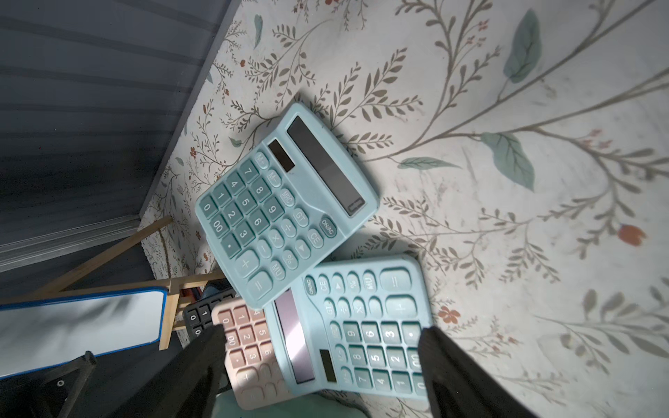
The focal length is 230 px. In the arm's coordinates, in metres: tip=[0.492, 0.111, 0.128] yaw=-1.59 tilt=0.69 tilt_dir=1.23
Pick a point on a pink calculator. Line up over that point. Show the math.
Pink calculator: at (252, 366)
Where the gripper would land: (418, 241)
Error right in the image ≈ -0.141 m
Error up in the image ≈ -0.154 m
Image right, in the arm's axes = (cos(yaw), sin(yaw)) = (cos(-1.59), sin(-1.59)) = (-0.019, -1.000)
Image up, in the arm's axes = (-sin(yaw), cos(yaw)) = (1.000, -0.019)
Move = error right × image right + error up × image up = -0.141 × (-0.019, -1.000) + (-0.154) × (1.000, -0.019) = (-0.151, 0.144) m
Target = tip + move = (0.492, 0.111) + (-0.151, 0.144) = (0.341, 0.255) m
Distance to move = √((-0.151)² + 0.144²) = 0.209 m
Already lined up (within 0.02 m)? 0.209 ≥ 0.02, so no
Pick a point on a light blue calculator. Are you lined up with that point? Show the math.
Light blue calculator: at (347, 321)
Where the gripper would land: (418, 241)
Error right in the image ≈ -0.049 m
Error up in the image ≈ -0.078 m
Image right, in the arm's axes = (cos(yaw), sin(yaw)) = (cos(-1.59), sin(-1.59)) = (-0.019, -1.000)
Image up, in the arm's axes = (-sin(yaw), cos(yaw)) = (1.000, -0.019)
Move = error right × image right + error up × image up = -0.049 × (-0.019, -1.000) + (-0.078) × (1.000, -0.019) = (-0.077, 0.050) m
Target = tip + move = (0.492, 0.111) + (-0.077, 0.050) = (0.415, 0.161) m
Distance to move = √((-0.077)² + 0.050²) = 0.092 m
Lined up (within 0.02 m)? 0.092 ≥ 0.02, so no
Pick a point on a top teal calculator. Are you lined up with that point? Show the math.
Top teal calculator: at (282, 209)
Where the gripper would land: (418, 241)
Error right in the image ≈ -0.113 m
Error up in the image ≈ 0.013 m
Image right, in the arm's axes = (cos(yaw), sin(yaw)) = (cos(-1.59), sin(-1.59)) = (-0.019, -1.000)
Image up, in the arm's axes = (-sin(yaw), cos(yaw)) = (1.000, -0.019)
Move = error right × image right + error up × image up = -0.113 × (-0.019, -1.000) + 0.013 × (1.000, -0.019) = (0.015, 0.113) m
Target = tip + move = (0.492, 0.111) + (0.015, 0.113) = (0.507, 0.224) m
Distance to move = √(0.015² + 0.113²) = 0.114 m
Lined up (within 0.02 m)? 0.114 ≥ 0.02, so no
